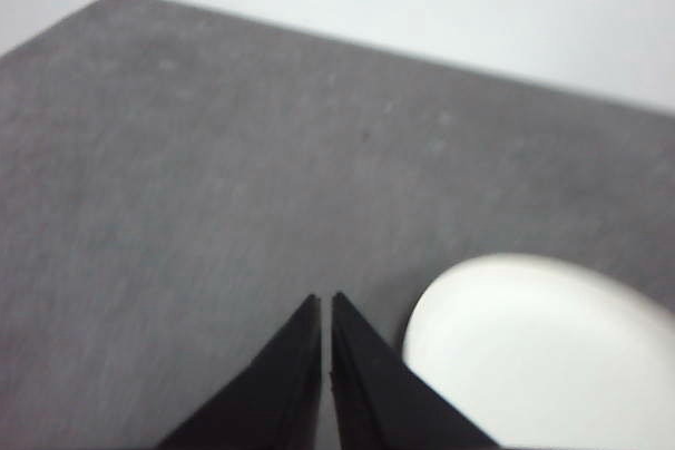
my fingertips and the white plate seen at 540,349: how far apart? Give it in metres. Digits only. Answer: 0.237
